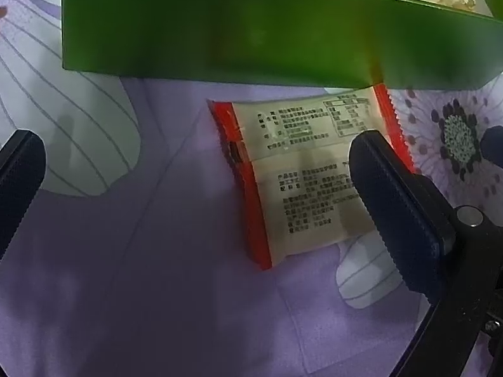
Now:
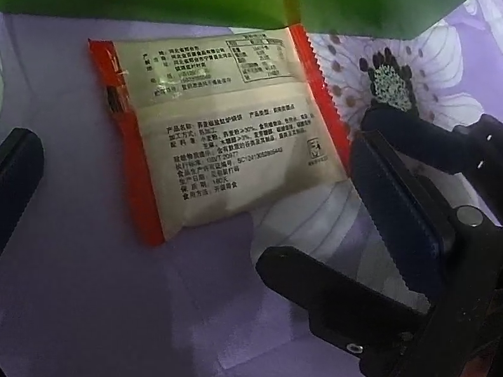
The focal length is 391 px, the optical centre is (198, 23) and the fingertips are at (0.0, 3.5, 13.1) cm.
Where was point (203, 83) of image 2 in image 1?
[307, 138]
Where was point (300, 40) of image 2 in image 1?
[382, 97]
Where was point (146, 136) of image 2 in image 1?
[261, 182]
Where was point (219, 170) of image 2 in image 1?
[318, 209]
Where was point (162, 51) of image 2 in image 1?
[273, 111]
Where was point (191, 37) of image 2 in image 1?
[295, 98]
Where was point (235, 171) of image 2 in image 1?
[331, 210]
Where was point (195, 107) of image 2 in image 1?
[300, 158]
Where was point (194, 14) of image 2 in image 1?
[293, 76]
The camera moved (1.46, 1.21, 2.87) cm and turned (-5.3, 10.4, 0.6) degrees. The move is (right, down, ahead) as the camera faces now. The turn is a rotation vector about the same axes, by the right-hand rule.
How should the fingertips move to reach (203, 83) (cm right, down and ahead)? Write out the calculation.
Match in image 1: (307, 138)
Lens distortion: too large to triangulate
Depth: about 13.3 cm
Right of the camera = (x - centre x) * depth / focal length = (203 - 198) * 13.3 / 391 = 0.2 cm
Down from the camera = (y - centre y) * depth / focal length = (83 - 23) * 13.3 / 391 = 2.0 cm
Offset = (right, down, depth) - fingertips = (0.2, 2.0, 13.3) - (0.0, 3.5, 13.1) = (0.2, -1.5, 0.2) cm
Between the fingers? maybe
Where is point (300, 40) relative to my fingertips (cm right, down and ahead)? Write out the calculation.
Match in image 1: (382, 97)
Lens distortion: too large to triangulate
Depth: about 17.0 cm
Right of the camera: about 4.6 cm
Down from the camera: about 0.8 cm
Offset = (right, down, depth) - fingertips = (4.6, 0.8, 17.0) - (0.0, 3.5, 13.1) = (4.6, -2.7, 3.9) cm
Between the fingers? no
